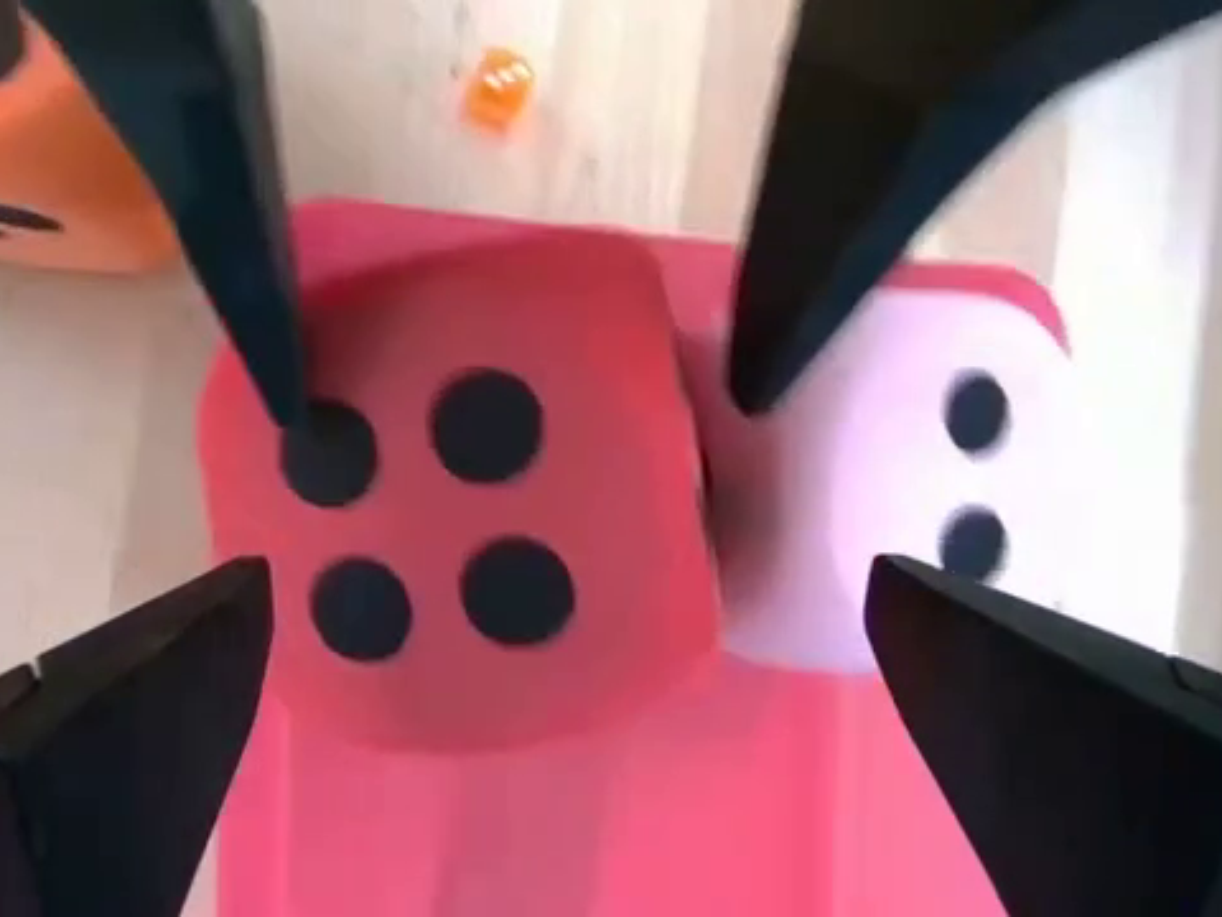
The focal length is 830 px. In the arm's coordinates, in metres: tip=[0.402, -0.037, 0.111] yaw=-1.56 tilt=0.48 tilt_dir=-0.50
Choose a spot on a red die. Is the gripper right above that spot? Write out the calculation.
Red die: at (469, 518)
Going straight down, the gripper lands at: (559, 587)
Gap right in the image ≈ -0.012 m
Gap up in the image ≈ 0.010 m
Image right, in the arm's axes = (cos(yaw), sin(yaw)) = (cos(-1.56), sin(-1.56)) = (0.011, -1.000)
Image up, in the arm's axes = (-sin(yaw), cos(yaw)) = (1.000, 0.011)
Move = gap right × image right + gap up × image up = -0.012 × (0.011, -1.000) + 0.010 × (1.000, 0.011) = (0.010, 0.012) m
New position = tip + move = (0.402, -0.037) + (0.010, 0.012) = (0.412, -0.025) m
Length of the move = √(0.010² + 0.012²) = 0.016 m
Lined up (within 0.02 m)? 0.016 < 0.02, so yes
